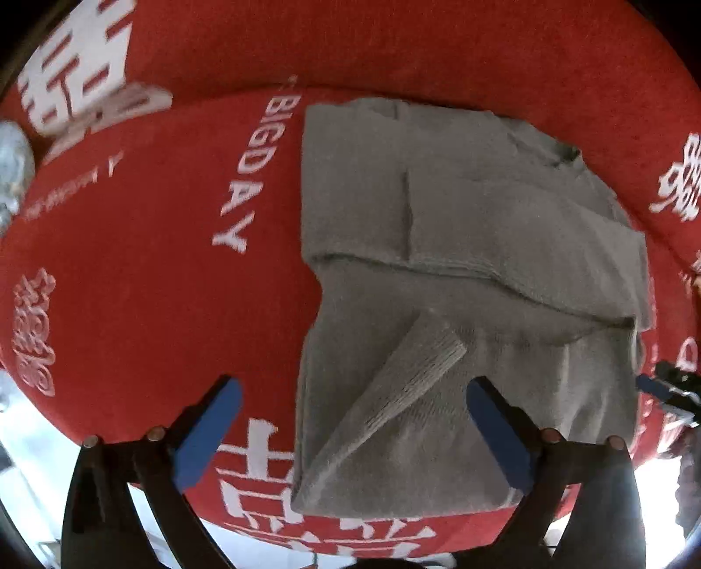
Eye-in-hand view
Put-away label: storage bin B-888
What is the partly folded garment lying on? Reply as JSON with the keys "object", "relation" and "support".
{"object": "grey garment", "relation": "on", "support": "red fabric"}
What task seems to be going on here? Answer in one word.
Folding
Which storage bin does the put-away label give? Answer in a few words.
Bin B-888
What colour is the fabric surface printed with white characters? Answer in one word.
Red
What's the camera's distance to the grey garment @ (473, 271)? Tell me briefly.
The distance between the lens and the grey garment @ (473, 271) is 189mm.
